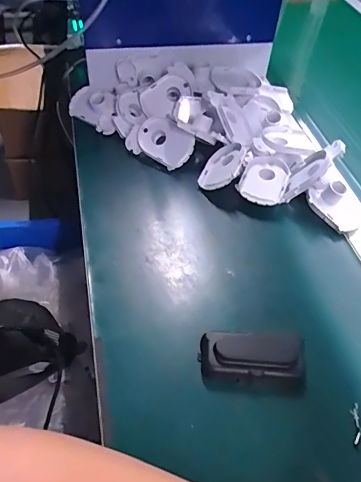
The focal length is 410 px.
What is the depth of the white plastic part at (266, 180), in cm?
59.2
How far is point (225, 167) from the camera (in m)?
0.595
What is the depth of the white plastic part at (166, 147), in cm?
63.1
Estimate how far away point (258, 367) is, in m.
0.408
